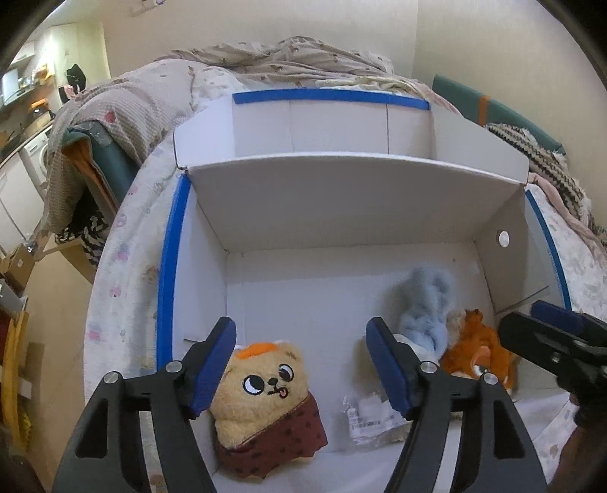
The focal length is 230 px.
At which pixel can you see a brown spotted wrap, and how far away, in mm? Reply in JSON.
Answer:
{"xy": [278, 439], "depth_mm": 126}

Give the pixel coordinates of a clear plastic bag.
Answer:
[372,413]

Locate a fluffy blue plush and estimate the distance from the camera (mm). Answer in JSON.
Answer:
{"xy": [429, 303], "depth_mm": 182}

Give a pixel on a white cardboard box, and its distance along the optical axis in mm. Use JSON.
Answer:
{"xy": [342, 205], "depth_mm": 191}

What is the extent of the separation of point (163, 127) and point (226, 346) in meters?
0.50

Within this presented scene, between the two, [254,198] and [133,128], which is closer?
[254,198]

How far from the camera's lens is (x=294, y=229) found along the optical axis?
0.716ft

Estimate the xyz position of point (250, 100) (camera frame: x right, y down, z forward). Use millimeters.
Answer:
(-79, -244, 297)

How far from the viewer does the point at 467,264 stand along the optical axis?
24.6cm

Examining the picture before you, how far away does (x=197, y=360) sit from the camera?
0.08m

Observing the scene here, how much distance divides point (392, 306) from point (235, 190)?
185 mm

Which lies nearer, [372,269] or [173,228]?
[173,228]

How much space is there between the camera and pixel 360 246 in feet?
0.84

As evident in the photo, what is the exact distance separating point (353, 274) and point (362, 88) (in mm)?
908

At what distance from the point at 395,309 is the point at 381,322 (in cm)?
13.1

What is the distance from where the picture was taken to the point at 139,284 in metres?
0.25

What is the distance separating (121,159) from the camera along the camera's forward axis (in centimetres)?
31.5

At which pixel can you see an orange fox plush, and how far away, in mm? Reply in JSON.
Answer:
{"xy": [474, 353], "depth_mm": 167}

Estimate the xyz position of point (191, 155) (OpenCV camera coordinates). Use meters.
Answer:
(-0.085, -0.080, 0.154)

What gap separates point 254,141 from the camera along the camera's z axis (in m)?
0.32

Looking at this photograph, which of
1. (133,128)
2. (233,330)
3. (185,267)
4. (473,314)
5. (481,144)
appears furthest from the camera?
(133,128)

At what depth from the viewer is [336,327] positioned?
0.706 ft
